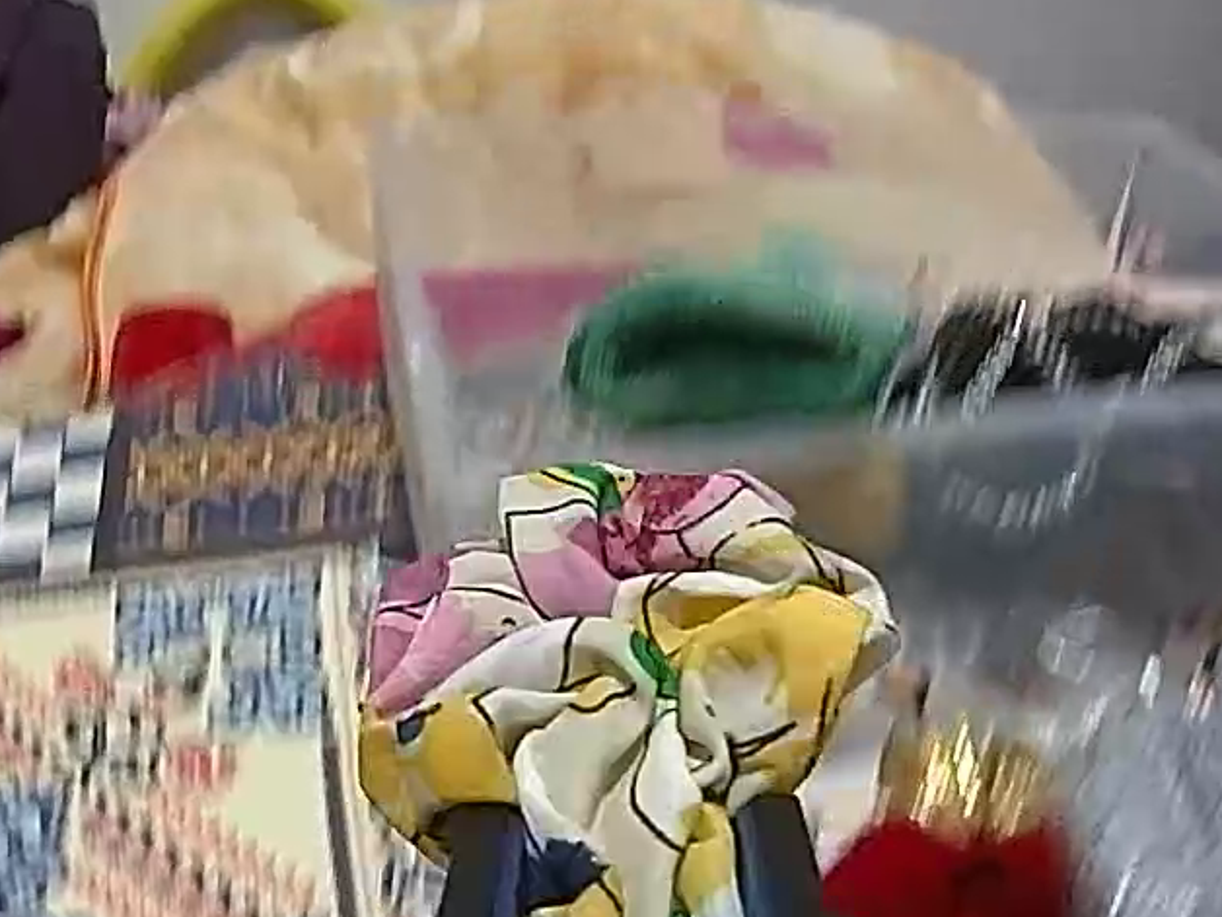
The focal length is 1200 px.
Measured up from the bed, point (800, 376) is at 8.2 cm.
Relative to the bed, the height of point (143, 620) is 0.0 cm.
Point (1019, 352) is 6.3 cm above the bed.
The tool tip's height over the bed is 8.1 cm.
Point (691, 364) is 8.1 cm above the bed.
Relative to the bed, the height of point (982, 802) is 2.5 cm.
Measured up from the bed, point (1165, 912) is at 3.4 cm.
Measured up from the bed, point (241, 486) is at 0.0 cm.
